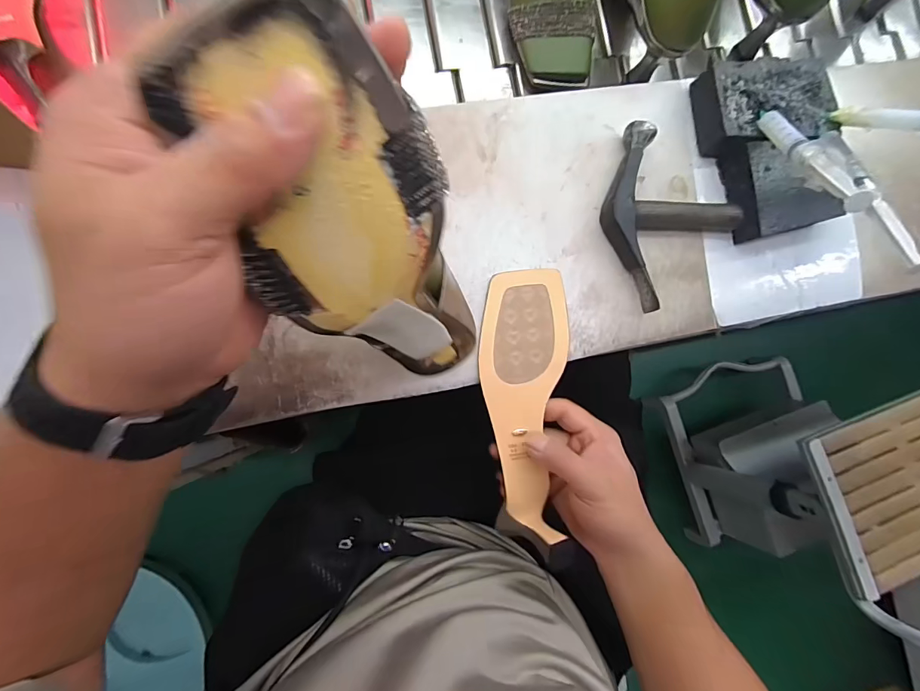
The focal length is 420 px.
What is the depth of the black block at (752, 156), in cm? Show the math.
Endpoints: (766, 57), (766, 237)
Actual size: about 17.3 cm
Size in pixels = 237 - 57 = 180 px
Depth = focal length * actual size / size in pixels = 420 * 17.3 / 180 = 40.4 cm
